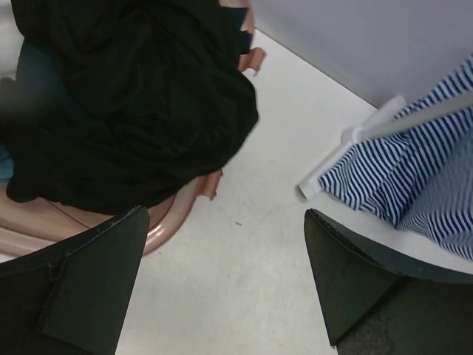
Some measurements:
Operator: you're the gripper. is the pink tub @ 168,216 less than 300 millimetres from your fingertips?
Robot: yes
